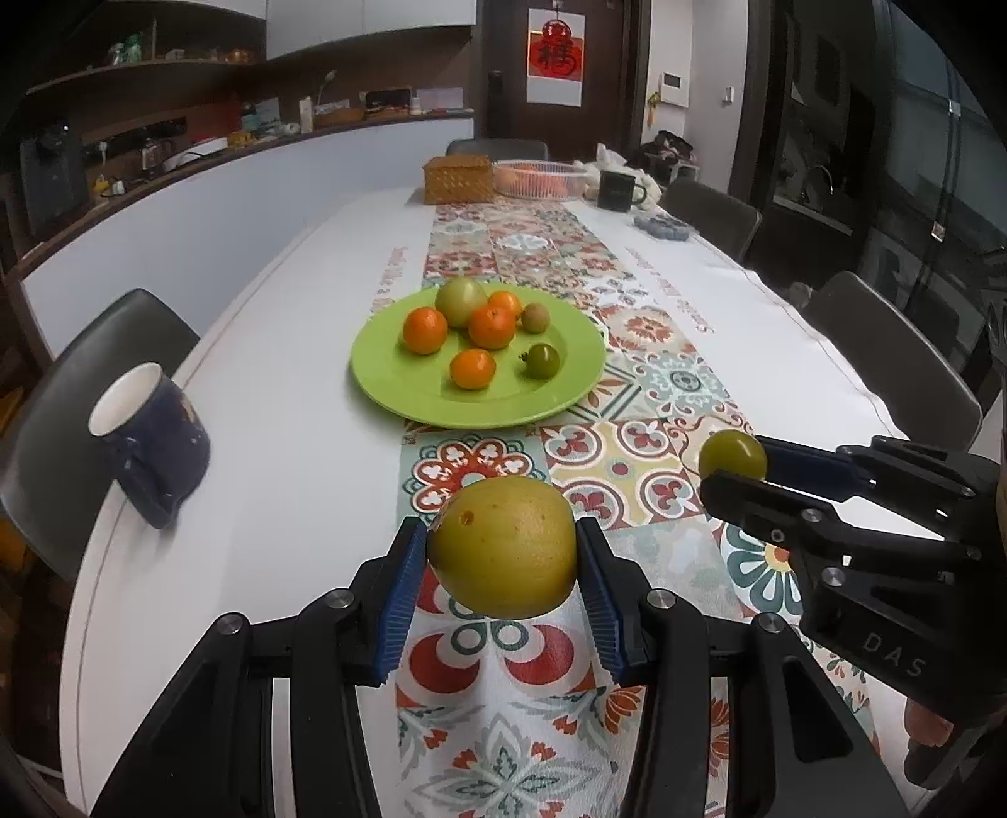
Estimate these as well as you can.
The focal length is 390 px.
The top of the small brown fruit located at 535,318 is 31 mm above the table.
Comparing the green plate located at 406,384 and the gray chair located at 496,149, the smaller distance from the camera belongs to the green plate.
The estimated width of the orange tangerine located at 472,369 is 34 mm.
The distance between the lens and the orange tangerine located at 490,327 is 324 mm.
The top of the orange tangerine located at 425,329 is 43 mm above the table.
